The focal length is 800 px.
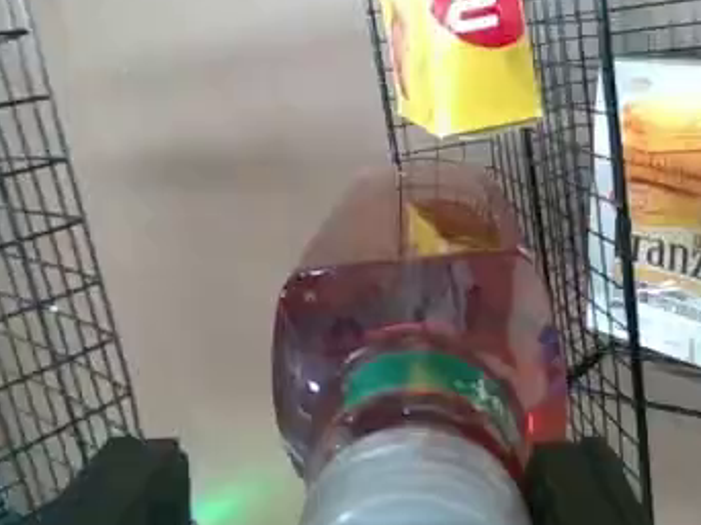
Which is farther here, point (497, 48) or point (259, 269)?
point (259, 269)

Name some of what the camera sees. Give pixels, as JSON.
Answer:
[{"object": "Oriental Leaf beverage", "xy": [410, 345]}]

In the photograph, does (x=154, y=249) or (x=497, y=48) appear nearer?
(x=497, y=48)

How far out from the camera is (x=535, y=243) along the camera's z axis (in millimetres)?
510

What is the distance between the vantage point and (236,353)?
2.778 feet

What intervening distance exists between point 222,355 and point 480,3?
2.211ft

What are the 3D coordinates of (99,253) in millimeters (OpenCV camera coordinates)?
(-308, -13, 1002)

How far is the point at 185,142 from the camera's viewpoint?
785 millimetres

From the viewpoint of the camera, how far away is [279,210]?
0.713 metres

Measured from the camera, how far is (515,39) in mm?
251

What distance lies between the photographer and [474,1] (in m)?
0.245

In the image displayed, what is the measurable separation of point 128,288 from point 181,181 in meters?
0.218

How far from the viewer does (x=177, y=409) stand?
0.988 meters

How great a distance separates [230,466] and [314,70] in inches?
20.18

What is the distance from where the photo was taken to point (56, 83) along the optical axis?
37.00 inches

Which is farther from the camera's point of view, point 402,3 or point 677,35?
point 677,35

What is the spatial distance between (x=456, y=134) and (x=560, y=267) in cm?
25.6

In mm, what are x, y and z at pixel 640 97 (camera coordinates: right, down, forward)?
(147, -83, 388)
